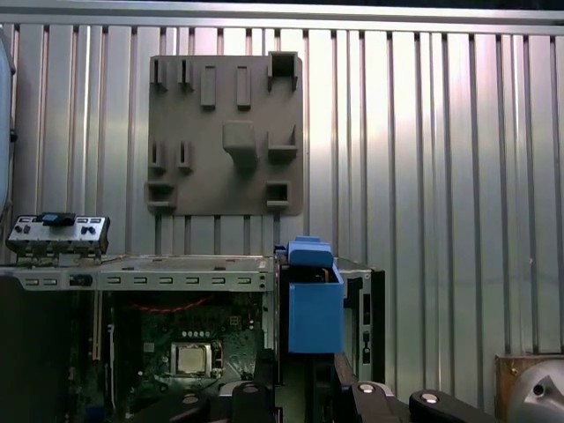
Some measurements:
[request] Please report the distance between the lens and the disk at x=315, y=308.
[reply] 12.4cm, roughly.
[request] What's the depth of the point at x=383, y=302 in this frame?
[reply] Depth: 30.1cm.
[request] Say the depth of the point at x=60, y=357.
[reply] 41.9cm.
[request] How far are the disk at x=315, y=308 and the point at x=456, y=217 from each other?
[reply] About 42.6cm.
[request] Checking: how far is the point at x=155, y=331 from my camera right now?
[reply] Close to 44.2cm.
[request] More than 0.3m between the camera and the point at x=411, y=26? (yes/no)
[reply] Yes
